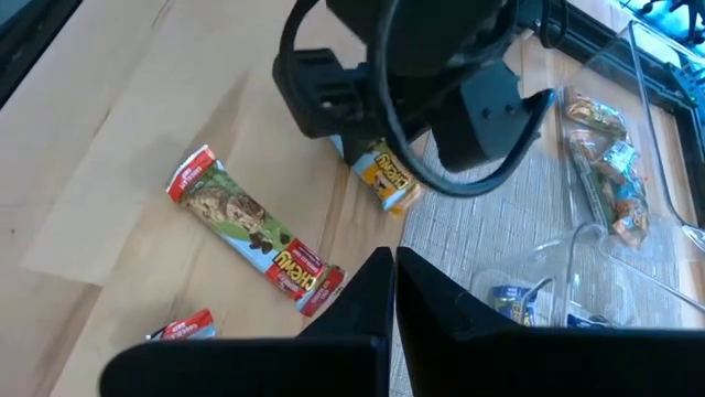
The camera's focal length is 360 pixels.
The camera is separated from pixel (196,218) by 10 in.
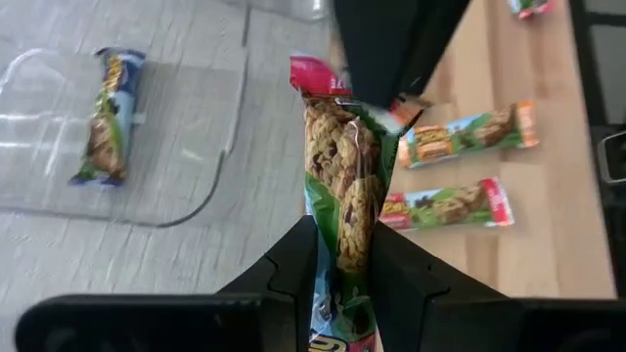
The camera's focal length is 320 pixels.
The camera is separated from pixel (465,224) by 11 in.
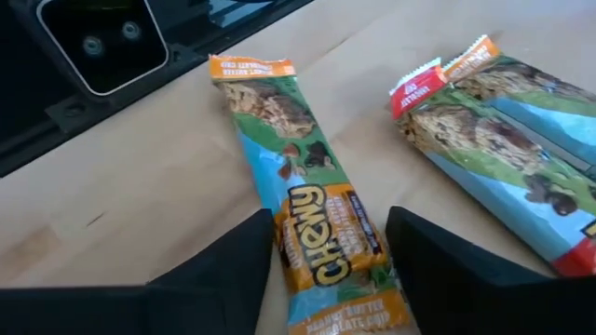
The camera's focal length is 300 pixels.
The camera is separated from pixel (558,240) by 4 in.
